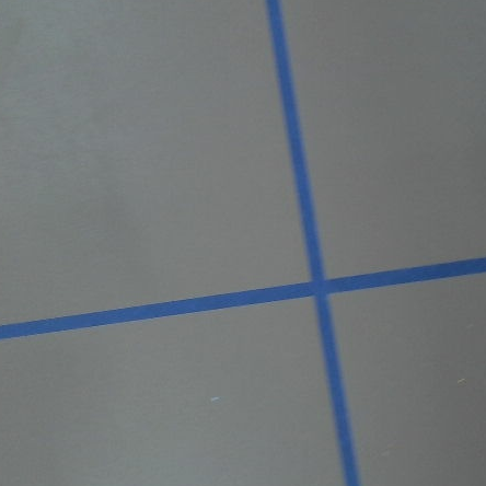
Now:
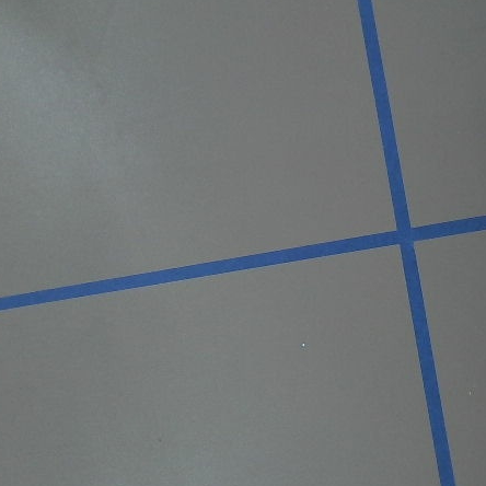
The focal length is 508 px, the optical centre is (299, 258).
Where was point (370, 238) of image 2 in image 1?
[285, 288]
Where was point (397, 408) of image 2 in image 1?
[309, 465]
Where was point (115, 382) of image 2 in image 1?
[21, 432]
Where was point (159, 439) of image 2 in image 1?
out of view
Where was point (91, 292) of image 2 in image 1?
out of view
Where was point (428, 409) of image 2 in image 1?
[340, 467]
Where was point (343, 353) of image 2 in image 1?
[255, 406]
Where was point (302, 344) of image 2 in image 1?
[214, 396]
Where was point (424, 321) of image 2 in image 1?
[337, 375]
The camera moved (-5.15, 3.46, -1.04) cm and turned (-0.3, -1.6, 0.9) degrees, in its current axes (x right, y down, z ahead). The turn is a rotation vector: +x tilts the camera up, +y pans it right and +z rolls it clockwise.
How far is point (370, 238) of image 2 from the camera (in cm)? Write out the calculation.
Match in image 1: (285, 288)
Lens distortion: small
With the camera's turn undone = (285, 288) rotated by (0.3, 1.6, -0.9) degrees = (300, 285)
Disparity in x = 300 − 370 = -70 px
Pixels from centre = 300 − 299 = 1 px
Depth = (focal length × move right − pixels from centre × move ahead) / disparity = (508 × (-5.15) − 1 × (-1.04)) / (-70) = (-2616.2 − (-1.04)) / (-70) = -2615.16 / (-70) = 37.4 cm
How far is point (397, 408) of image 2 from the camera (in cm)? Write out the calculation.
Match in image 1: (309, 465)
Lens distortion: small
With the camera's turn undone = (309, 465) rotated by (0.3, 1.6, -0.9) degrees = (326, 462)
Disparity in x = 326 − 397 = -71 px
Pixels from centre = 326 − 299 = 27 px
Depth = (focal length × move right − pixels from centre × move ahead) / disparity = (508 × (-5.15) − 27 × (-1.04)) / (-71) = (-2616.2 − (-28.08)) / (-71) = -2588.12 / (-71) = 36.5 cm
